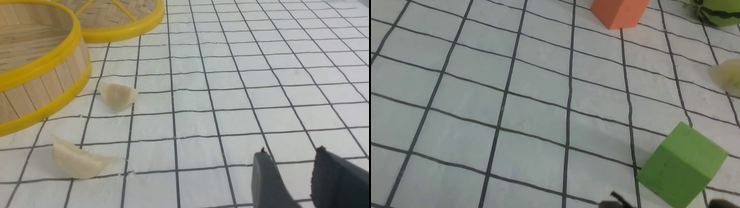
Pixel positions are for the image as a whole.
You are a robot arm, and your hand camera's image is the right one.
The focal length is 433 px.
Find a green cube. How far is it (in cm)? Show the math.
Location: (682, 177)
Edges: (659, 196), (705, 136)
Span in the image = √((705 - 659)² + (196 - 136)²) = 76 px
Real span ≈ 4.8 cm
Depth = focal length · real span / span in the image = 433 · 4.8 / 76 = 27.3 cm
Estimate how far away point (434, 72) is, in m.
0.31
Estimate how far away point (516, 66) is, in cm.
34.4
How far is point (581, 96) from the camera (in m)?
0.34
